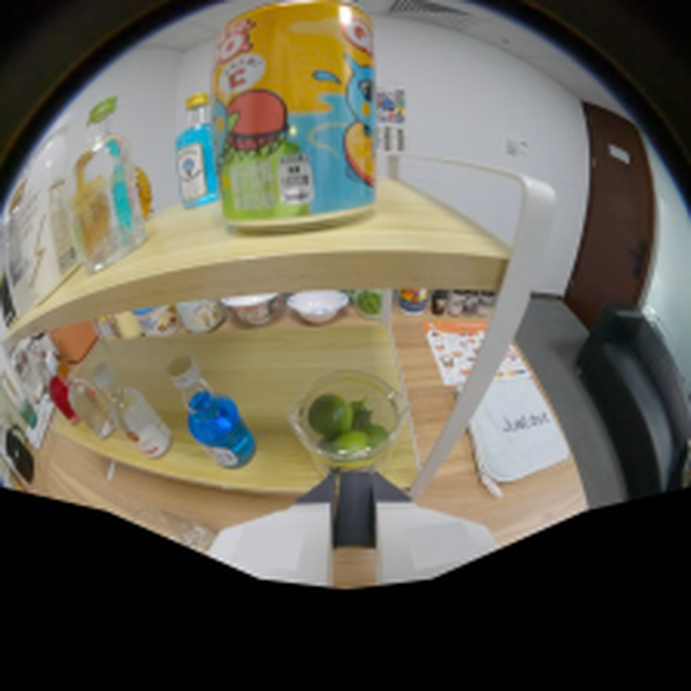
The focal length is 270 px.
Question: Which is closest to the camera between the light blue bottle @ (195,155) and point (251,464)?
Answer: light blue bottle @ (195,155)

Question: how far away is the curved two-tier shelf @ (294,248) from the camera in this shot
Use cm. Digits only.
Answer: 6.3

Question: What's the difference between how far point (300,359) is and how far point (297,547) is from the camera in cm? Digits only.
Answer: 21.7

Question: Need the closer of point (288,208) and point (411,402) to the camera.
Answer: point (288,208)

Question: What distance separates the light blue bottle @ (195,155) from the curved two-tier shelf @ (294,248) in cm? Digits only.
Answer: 14.8

